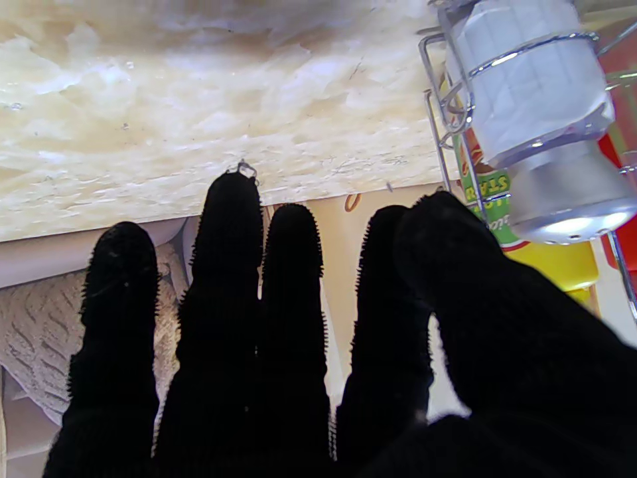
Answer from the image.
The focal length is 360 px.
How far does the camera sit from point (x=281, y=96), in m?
Approximately 0.187 m.
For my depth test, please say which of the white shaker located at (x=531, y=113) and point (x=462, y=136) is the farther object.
Looks like point (x=462, y=136).
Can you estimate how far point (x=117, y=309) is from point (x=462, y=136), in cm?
About 16.8 cm apart.
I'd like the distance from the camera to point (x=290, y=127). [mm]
Maybe 226 mm.
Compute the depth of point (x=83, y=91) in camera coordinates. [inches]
Point (x=83, y=91) sits about 5.7 in away.
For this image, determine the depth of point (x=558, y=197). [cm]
Estimated at 12.4 cm.
